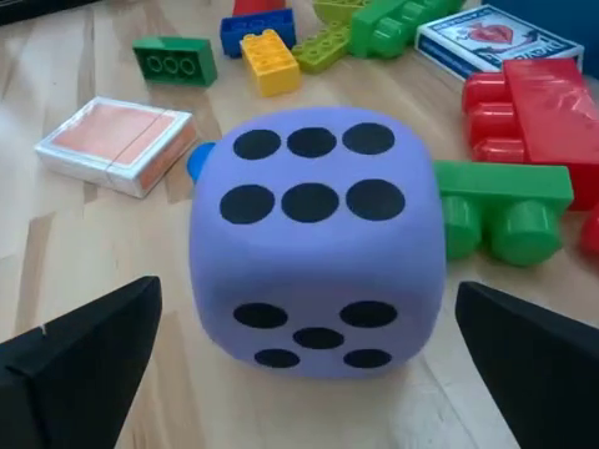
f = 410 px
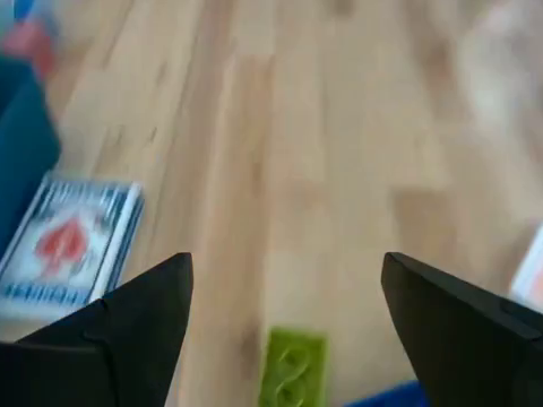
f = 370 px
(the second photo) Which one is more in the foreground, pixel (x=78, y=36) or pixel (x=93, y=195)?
Pixel (x=93, y=195).
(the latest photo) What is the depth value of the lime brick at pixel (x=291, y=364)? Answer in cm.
19.7 cm.
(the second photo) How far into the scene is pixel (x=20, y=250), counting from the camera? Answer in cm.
21.5 cm.
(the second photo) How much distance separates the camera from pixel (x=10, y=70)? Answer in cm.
24.1 cm.
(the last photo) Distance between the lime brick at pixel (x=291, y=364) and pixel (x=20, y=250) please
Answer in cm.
17.3 cm.
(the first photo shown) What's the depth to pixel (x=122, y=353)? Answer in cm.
8.4 cm.
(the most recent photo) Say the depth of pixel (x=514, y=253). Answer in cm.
25.0 cm.
